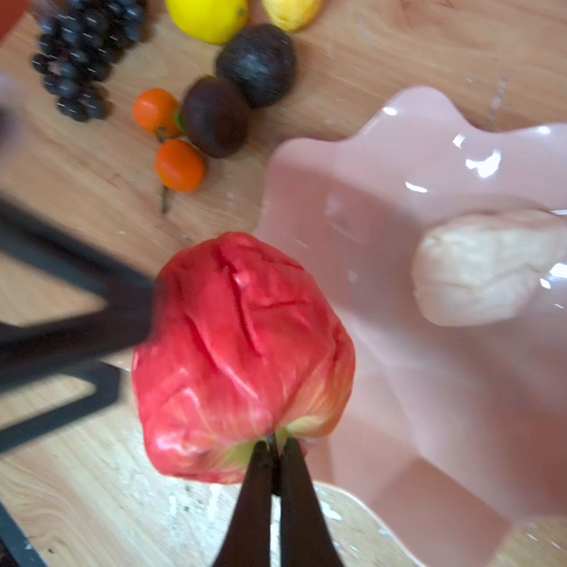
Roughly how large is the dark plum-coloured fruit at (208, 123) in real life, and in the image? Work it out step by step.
Physical size ≈ 5.7 cm
Endpoints: (191, 143), (239, 90)
Apparent size = √((239 − 191)² + (143 − 90)²) = 72 px
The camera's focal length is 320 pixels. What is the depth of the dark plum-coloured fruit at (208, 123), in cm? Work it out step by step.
Distance = focal length × physical size / apparent size = 320 × 5.7 / 72 = 25.3 cm
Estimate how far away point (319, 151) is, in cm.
22.3
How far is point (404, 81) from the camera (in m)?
0.293
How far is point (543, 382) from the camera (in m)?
0.195
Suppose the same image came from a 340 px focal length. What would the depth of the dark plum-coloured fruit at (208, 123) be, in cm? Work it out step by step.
Distance = focal length × physical size / apparent size = 340 × 5.7 / 72 = 26.9 cm
